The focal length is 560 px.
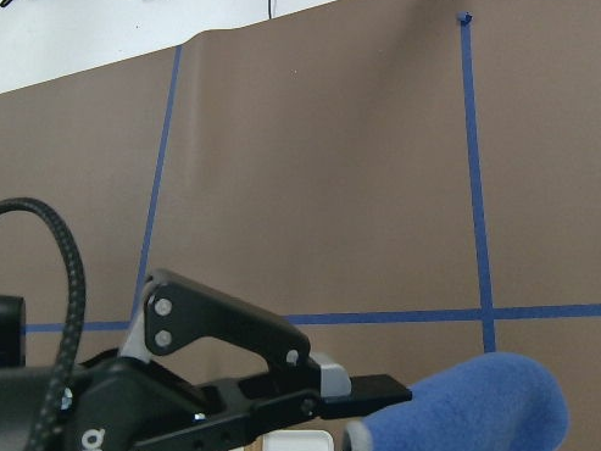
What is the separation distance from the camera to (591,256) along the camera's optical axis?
47.7 cm

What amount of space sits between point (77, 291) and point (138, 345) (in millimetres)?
30

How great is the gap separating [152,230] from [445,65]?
40.0cm

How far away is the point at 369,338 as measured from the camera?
0.540 metres

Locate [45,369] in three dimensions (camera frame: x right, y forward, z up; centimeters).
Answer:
(-9.1, 20.6, -5.2)

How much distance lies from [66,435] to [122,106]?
0.686 m

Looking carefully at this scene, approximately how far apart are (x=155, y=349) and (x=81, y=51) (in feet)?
3.340

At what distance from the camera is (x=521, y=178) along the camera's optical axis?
526 millimetres

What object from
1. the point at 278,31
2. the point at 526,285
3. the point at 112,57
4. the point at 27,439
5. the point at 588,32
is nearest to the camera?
the point at 27,439

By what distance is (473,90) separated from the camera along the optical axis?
22.76 inches

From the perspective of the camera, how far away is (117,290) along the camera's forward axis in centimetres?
70.0

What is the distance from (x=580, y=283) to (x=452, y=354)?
0.407 feet

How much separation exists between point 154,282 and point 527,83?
1.541ft

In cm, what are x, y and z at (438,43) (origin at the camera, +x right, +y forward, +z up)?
(15.3, 61.5, 20.2)

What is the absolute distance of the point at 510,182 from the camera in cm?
53.0

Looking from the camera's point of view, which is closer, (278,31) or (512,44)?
(512,44)

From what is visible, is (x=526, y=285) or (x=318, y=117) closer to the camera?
(x=526, y=285)

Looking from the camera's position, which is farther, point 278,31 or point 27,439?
point 278,31

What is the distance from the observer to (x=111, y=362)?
0.673ft

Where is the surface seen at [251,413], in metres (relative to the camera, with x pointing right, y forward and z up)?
(-0.018, 0.215, -0.071)

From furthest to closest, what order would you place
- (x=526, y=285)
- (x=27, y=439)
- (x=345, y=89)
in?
(x=345, y=89) > (x=526, y=285) > (x=27, y=439)

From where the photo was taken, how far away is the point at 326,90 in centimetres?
66.3

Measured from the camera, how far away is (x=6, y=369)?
8.06 inches
